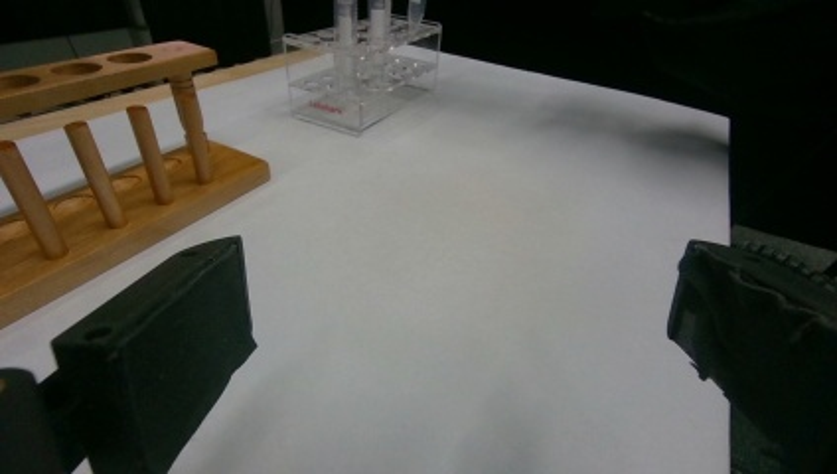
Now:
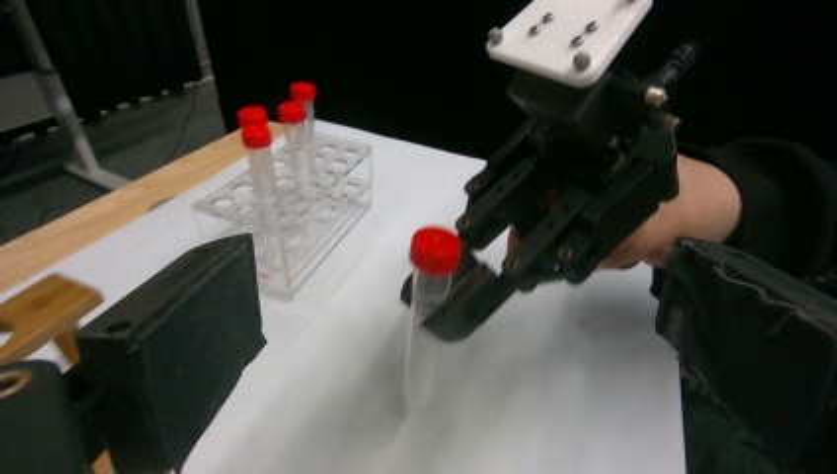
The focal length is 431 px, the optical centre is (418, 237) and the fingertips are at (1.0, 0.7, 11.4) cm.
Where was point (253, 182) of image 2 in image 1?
[336, 24]
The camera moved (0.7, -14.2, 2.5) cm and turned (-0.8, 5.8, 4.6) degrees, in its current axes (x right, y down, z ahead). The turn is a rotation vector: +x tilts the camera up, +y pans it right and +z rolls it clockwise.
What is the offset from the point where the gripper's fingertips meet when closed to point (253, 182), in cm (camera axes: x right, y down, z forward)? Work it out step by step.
In image 1: (336, 24)
Lens distortion: small
Corrected for the turn = (336, 24) rotated by (0.8, -5.8, -4.6) degrees = (271, 20)
Parallax in y = 20 - 182 = -162 px
Pixels from centre = 20 - 237 = -217 px
Depth = (focal length × move down - pixels from centre × move ahead) / parallax = (431 × (-14.2) - (-217) × 2.5) / (-162) = (-6120.2 - (-542.5)) / (-162) = -5577.7 / (-162) = 34.4 cm
Right of the camera = (x - centre x) × depth / focal length = (253 - 418) × 34.4 / 431 = -13.2 cm
Down from the camera = (y - centre y) × depth / focal length = (182 - 237) × 34.4 / 431 = -4.4 cm
Offset = (right, down, depth) - fingertips = (-13.2, -4.4, 34.4) - (1.0, 0.7, 11.4) = (-14.2, -5.1, 23.0) cm
If I closed now, would that point be between the fingertips? no
